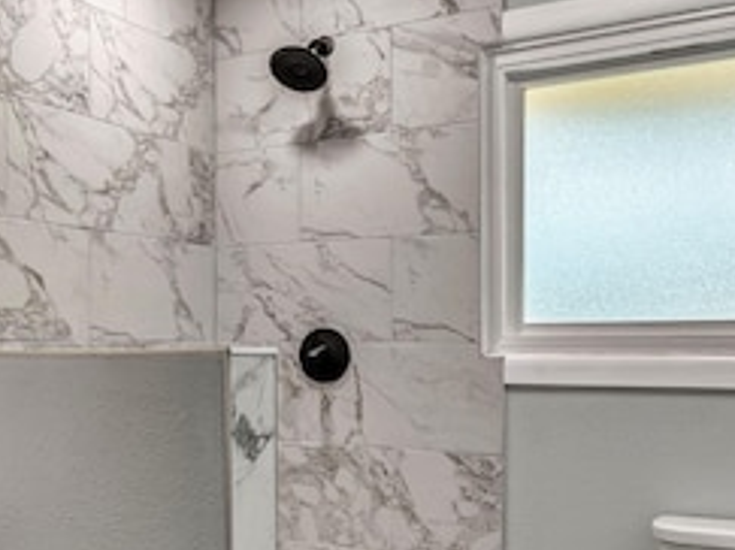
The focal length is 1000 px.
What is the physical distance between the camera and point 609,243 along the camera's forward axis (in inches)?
113

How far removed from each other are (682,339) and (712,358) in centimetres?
12

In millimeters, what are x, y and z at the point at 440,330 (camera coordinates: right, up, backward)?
(204, -170, -2955)

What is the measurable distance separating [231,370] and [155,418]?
19 centimetres

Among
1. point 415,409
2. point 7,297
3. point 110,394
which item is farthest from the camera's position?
point 415,409

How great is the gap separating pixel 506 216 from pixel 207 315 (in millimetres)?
1027

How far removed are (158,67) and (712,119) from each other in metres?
1.61

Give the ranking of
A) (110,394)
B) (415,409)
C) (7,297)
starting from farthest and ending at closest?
(415,409)
(7,297)
(110,394)

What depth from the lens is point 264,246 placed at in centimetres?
327

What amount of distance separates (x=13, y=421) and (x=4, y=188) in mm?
896

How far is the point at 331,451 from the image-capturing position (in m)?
3.09

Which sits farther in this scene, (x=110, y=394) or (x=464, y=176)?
(x=464, y=176)

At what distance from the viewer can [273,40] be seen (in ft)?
10.9

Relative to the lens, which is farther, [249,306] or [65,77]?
[249,306]

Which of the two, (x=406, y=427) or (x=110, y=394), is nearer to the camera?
(x=110, y=394)

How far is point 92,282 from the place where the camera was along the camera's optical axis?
2806mm

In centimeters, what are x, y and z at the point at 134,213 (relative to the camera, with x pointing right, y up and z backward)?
(-71, 18, -300)

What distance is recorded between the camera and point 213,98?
134 inches

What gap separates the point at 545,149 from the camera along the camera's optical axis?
295cm

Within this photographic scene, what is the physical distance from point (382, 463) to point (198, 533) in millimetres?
1426

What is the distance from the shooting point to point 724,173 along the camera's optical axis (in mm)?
2754

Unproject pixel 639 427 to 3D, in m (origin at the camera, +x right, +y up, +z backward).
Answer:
(0.71, -0.41, -2.69)

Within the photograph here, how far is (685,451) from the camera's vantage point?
2632mm
